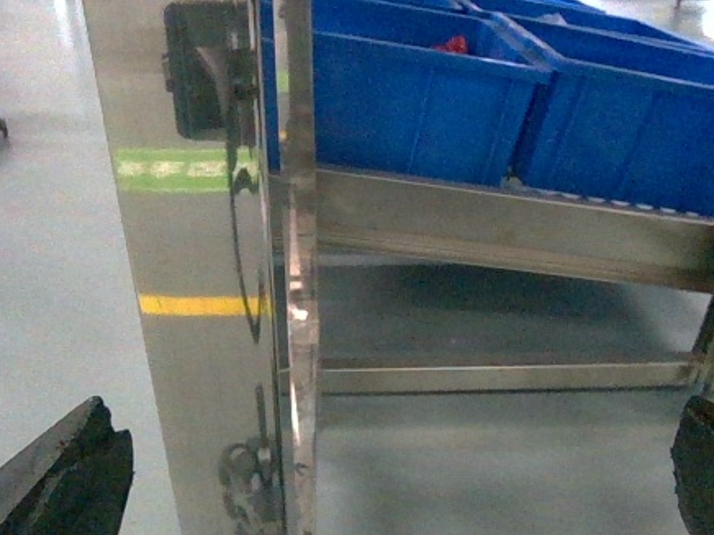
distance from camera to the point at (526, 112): 34.6 in
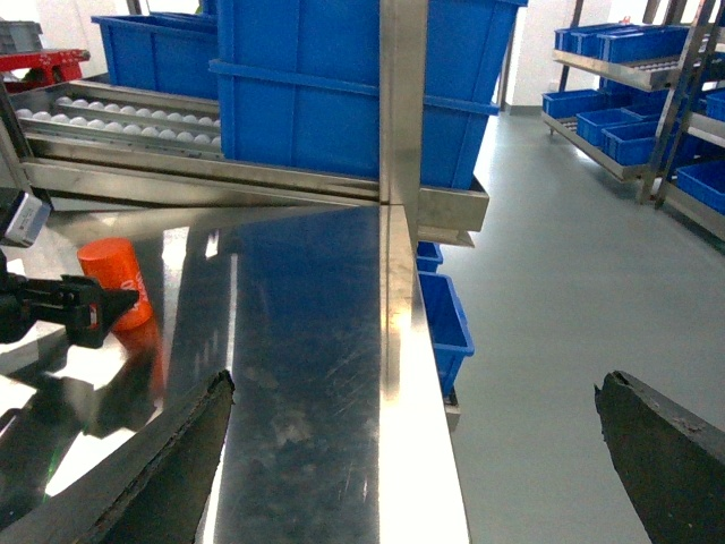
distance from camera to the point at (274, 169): 30.3 in
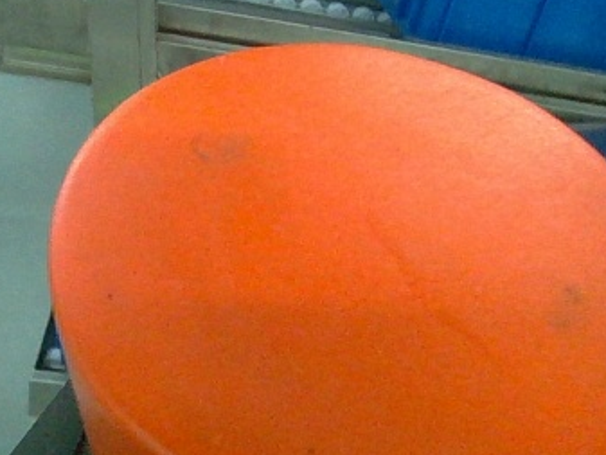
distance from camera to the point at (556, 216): 2.7 in
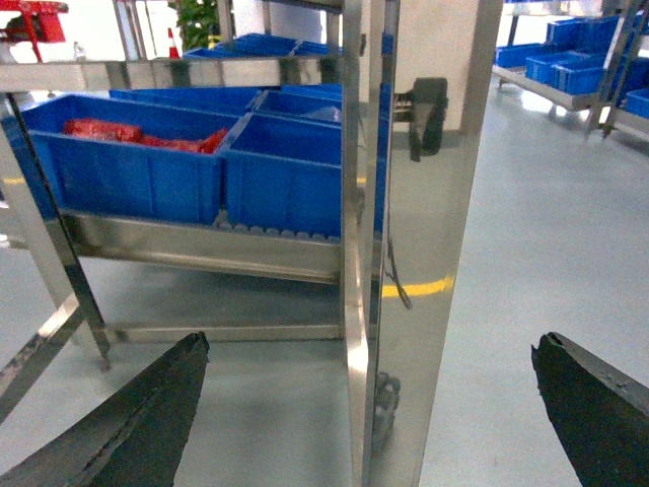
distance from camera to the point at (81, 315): 32.5 in
